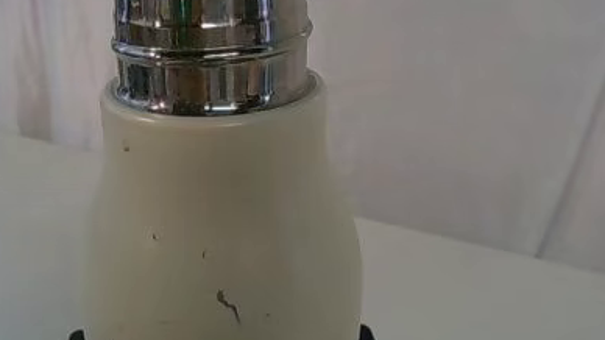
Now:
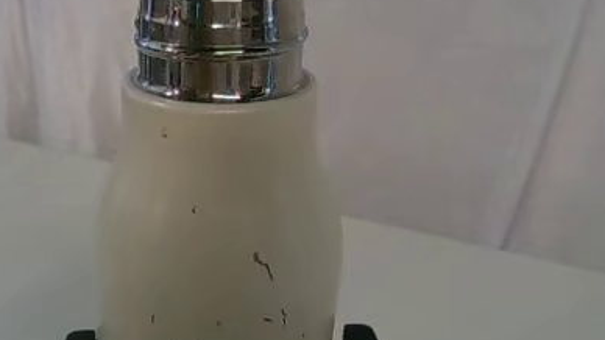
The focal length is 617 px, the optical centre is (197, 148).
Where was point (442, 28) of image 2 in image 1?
[475, 22]
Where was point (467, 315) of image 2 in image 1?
[503, 331]
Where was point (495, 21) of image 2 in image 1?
[534, 13]
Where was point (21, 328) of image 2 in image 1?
out of view
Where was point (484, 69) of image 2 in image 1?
[521, 65]
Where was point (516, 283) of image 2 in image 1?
[556, 295]
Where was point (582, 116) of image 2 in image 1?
out of view
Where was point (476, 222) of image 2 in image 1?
[509, 227]
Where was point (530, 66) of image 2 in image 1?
[572, 62]
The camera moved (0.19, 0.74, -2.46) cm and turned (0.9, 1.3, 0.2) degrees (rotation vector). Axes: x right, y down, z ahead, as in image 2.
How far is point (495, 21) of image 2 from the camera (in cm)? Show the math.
Same point in image 1: (534, 13)
Lens distortion: small
Without the rotation = (534, 13) rotated by (-0.9, -1.3, -0.2) degrees = (515, 24)
Parallax in x = 515 − 495 = 20 px
Pixels from centre = 515 − 197 = 318 px
Depth = (focal length × move right − pixels from centre × move ahead) / parallax = (617 × 0.19 − 318 × (-2.46)) / 20 = (117.23 − (-782.28)) / 20 = 899.51 / 20 = 45.0 cm
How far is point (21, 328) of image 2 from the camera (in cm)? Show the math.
Same point in image 1: out of view, so can't triangulate
Depth by eye ≈ 38.1 cm
